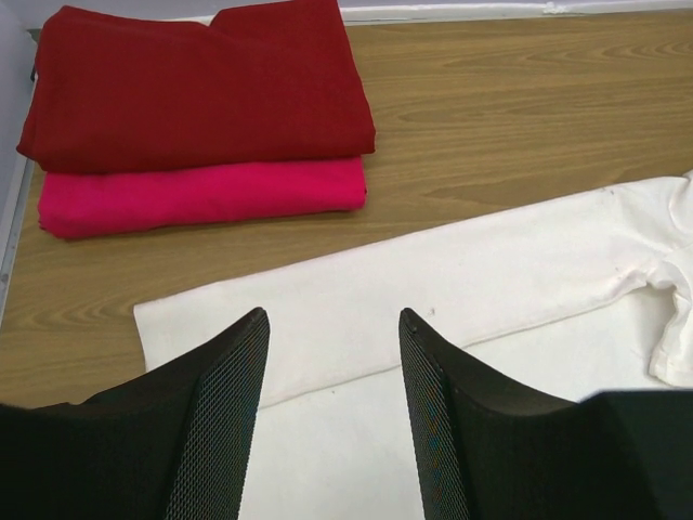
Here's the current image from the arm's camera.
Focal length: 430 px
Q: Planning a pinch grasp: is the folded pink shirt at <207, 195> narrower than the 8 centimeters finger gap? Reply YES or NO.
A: YES
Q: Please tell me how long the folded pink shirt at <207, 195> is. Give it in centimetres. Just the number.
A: 26.5
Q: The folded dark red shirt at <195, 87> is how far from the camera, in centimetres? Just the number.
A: 36.2
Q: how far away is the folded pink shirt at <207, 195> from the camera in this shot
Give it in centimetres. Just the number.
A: 34.8
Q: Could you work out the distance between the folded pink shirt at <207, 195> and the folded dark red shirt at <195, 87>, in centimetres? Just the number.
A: 9.8
